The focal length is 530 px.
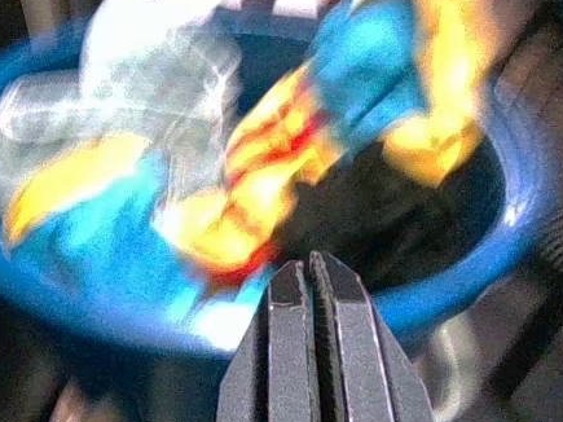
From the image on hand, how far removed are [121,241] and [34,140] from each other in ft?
0.24

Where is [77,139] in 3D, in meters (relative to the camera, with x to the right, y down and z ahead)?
(-0.113, -0.039, 0.283)

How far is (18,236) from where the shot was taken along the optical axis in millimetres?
241

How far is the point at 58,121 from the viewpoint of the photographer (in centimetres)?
28.0

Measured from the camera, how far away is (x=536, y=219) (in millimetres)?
235

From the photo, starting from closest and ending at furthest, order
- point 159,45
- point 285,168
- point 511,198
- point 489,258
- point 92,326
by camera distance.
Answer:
point 92,326
point 489,258
point 511,198
point 285,168
point 159,45

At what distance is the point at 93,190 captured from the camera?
25.9 centimetres

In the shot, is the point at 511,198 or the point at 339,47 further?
the point at 339,47

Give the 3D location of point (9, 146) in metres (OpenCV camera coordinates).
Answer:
(-0.139, -0.033, 0.259)

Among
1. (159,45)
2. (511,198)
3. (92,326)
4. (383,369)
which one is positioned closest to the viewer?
(383,369)

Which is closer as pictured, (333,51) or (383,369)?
(383,369)

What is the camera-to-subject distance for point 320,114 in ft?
0.99

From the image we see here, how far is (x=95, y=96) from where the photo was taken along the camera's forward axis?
301 mm

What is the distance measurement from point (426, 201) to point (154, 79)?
7.17 inches

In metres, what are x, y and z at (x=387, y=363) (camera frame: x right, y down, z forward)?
(0.015, 0.022, 0.078)

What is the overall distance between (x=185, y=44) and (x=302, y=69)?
0.09 m

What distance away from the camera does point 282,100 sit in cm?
31.6

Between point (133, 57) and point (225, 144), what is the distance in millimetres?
84

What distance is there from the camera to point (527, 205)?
0.23m

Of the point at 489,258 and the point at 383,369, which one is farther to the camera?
the point at 489,258

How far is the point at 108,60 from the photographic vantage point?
319 mm

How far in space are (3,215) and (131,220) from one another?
62mm
